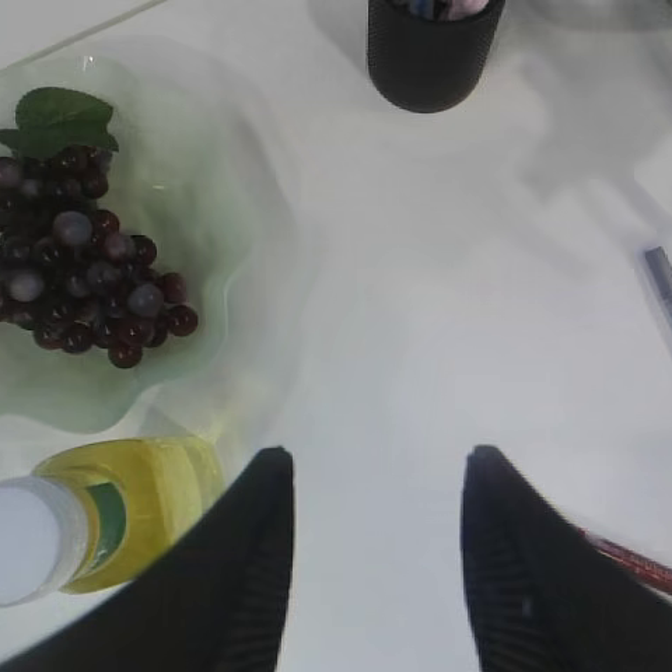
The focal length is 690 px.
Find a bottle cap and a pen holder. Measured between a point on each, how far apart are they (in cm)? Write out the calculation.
Bottle cap: pixel (18, 538), depth ≈ 22.3 cm
Pen holder: pixel (426, 63), depth ≈ 41.0 cm
Difference in the image plane ≈ 26.5 cm
Depth difference = 41.0 − 22.3 = 18.7 cm
Distance = √(difference in the image plane² + depth difference²) = √(26.5² + 18.7²) = 32.4 cm
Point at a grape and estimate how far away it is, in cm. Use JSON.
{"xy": [24, 286], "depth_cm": 36.3}
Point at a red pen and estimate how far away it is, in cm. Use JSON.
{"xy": [671, 581], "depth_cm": 40.9}
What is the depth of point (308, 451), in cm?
42.9
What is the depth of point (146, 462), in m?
0.305
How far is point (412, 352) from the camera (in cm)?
44.0
